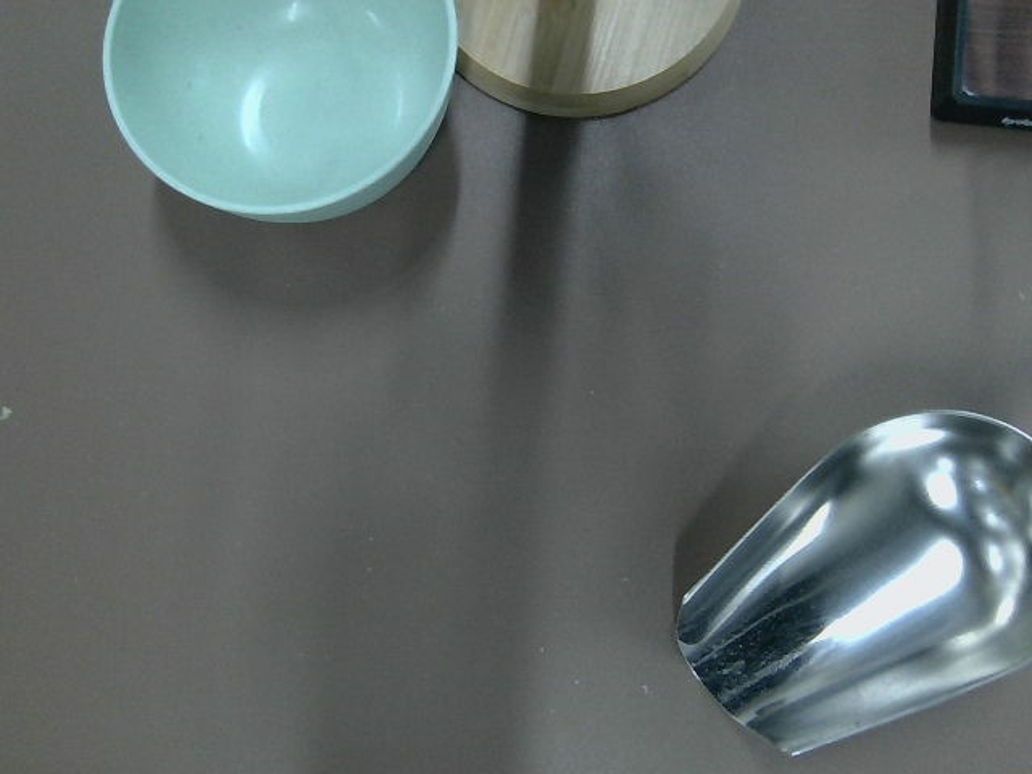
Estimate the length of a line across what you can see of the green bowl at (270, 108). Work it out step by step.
True span ≈ 12.4 cm
Edges: (112, 110), (444, 110)
Span in pixels = 444 − 112 = 332 px
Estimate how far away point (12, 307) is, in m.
0.331
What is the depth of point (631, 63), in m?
0.322
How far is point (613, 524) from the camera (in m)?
0.307
